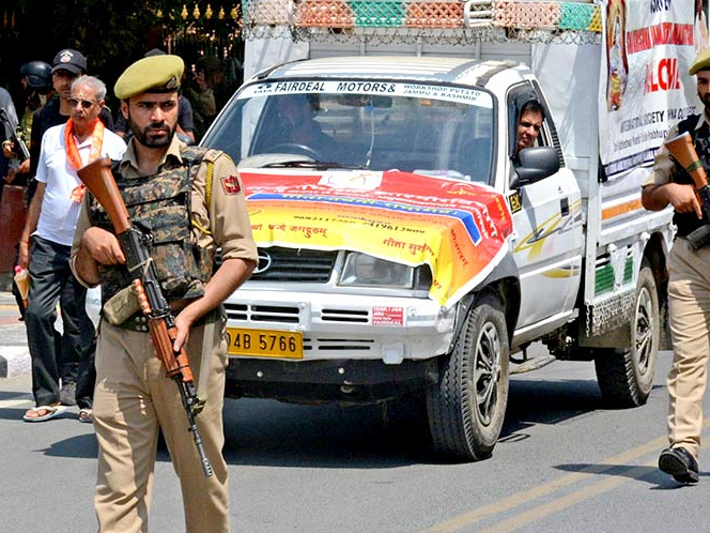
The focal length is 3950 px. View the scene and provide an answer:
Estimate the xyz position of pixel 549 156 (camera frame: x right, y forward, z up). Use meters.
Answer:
(0.96, 19.45, 0.54)

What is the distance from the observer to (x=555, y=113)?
2217 cm

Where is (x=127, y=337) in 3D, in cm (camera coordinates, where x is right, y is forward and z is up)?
(-70, 1210, -22)

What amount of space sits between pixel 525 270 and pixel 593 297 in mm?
2061

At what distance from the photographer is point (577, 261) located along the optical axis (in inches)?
853

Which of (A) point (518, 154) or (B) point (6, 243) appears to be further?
(B) point (6, 243)

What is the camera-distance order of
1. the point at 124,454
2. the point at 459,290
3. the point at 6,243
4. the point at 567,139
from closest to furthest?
the point at 124,454
the point at 459,290
the point at 567,139
the point at 6,243

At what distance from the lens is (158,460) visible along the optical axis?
62.3ft

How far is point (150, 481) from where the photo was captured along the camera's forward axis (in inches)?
486

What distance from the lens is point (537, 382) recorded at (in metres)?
25.7

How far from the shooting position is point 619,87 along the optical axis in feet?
74.5

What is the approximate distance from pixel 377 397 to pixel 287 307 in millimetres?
686

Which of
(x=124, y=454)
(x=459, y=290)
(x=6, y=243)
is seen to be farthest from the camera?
(x=6, y=243)

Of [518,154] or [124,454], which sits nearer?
[124,454]

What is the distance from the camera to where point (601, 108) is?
72.0 feet

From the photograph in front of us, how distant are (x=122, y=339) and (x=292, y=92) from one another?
8.90 m

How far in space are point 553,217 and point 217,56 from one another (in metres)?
17.7

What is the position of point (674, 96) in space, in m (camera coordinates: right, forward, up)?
(2.07, 25.59, 1.10)

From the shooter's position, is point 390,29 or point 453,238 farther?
point 390,29

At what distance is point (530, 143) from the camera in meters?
20.9

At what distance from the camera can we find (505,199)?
776 inches

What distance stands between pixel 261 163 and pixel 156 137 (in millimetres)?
8267

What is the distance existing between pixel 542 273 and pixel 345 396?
2.55 metres
